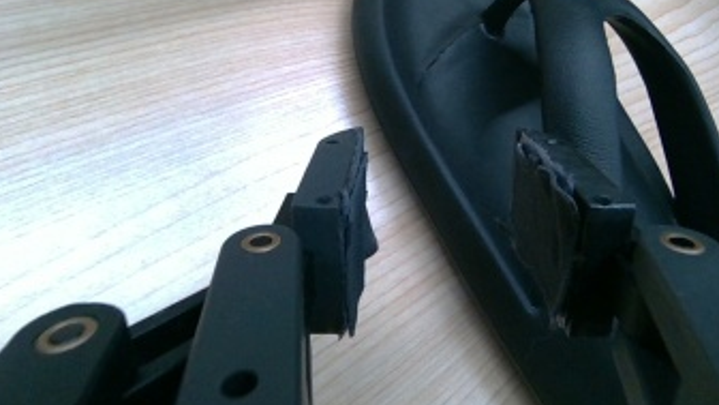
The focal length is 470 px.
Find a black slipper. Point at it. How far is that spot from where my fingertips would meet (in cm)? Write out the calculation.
Where the fingertips would meet: pixel (435, 168), depth ≈ 11.2 cm
Black slipper: pixel (486, 65), depth ≈ 20.2 cm
Forward = object depth − fingertip depth = 20.2 − 11.2 = 9.0 cm
Right of the fingertips ≈ 3.0 cm
Down from the fingertips ≈ -4.3 cm
Straight-line distance = √(forward² + right² + down²) = √(9.0² + 3.0² + (-4.3)²) = 10.4 cm
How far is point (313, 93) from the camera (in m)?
0.18
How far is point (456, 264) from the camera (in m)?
0.17
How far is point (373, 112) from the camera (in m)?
0.19
